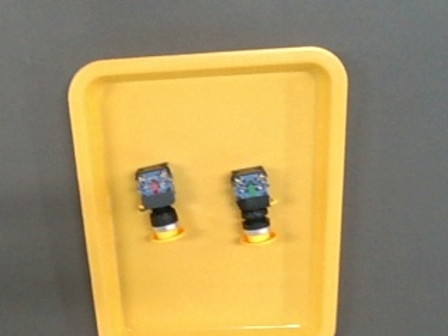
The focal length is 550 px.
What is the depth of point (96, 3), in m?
0.524
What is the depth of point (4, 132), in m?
0.576
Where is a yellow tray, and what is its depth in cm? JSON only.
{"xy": [204, 294], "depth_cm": 62.6}
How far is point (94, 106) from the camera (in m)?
0.544
